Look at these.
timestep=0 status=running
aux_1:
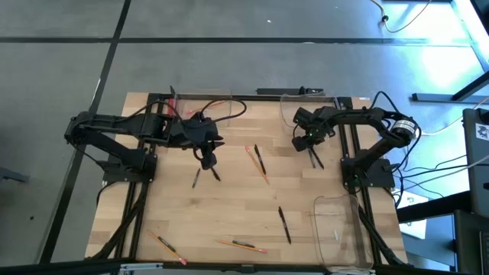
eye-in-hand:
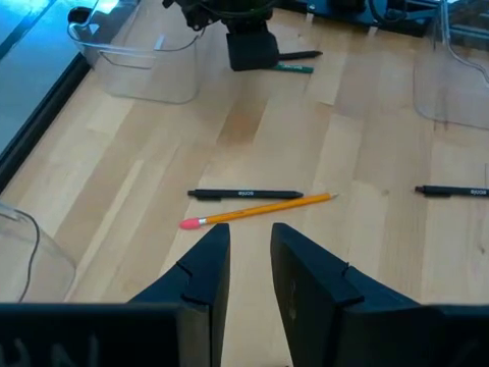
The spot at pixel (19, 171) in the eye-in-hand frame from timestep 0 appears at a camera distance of 42.3cm.
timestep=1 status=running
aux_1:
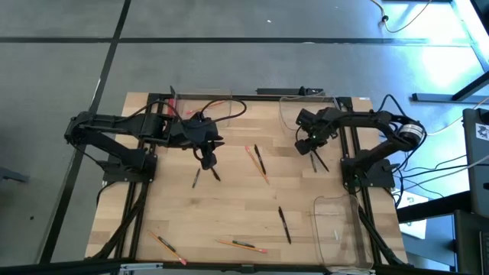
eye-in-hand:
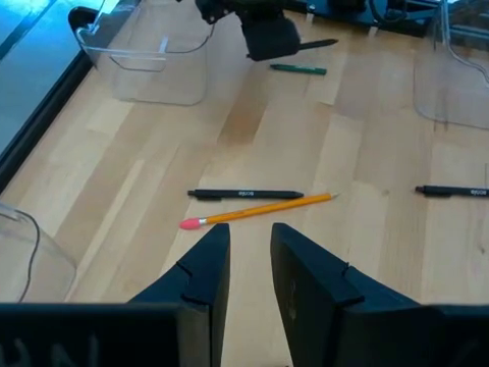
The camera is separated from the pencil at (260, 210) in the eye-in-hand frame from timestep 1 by 40.9cm.
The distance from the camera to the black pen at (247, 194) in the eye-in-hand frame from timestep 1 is 41.7cm.
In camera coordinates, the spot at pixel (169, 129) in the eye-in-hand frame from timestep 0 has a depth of 46.6cm.
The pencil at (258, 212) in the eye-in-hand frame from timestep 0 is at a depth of 40.9cm.
